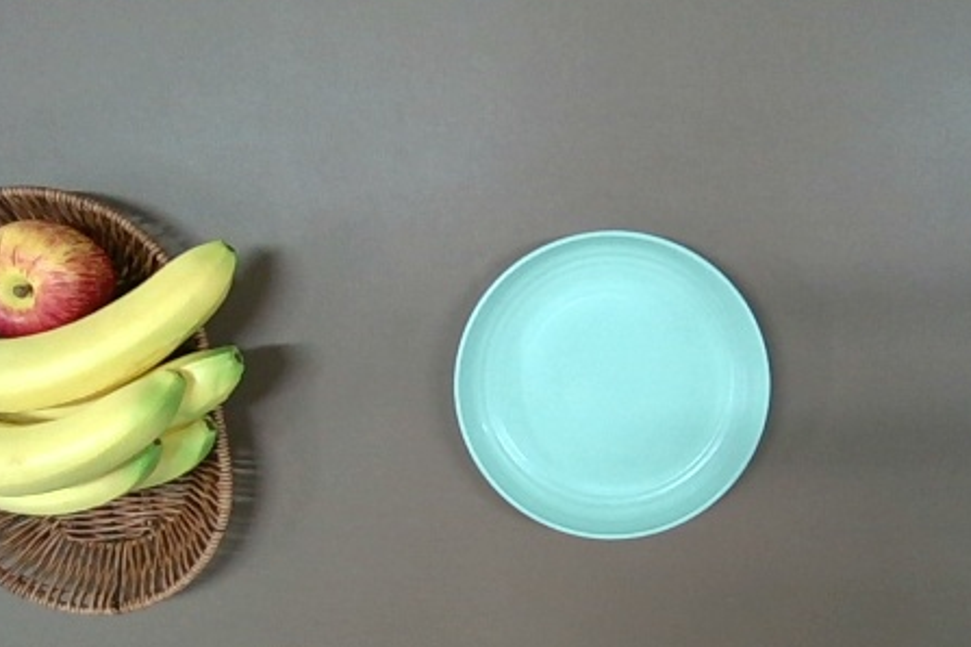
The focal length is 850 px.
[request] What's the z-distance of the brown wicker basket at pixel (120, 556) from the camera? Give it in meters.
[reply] 0.576 m
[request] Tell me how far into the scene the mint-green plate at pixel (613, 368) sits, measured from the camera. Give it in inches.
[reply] 21.7 in
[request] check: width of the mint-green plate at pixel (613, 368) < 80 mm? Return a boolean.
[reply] False
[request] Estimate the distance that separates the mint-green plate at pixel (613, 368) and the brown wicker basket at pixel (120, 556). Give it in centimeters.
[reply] 36.4 cm
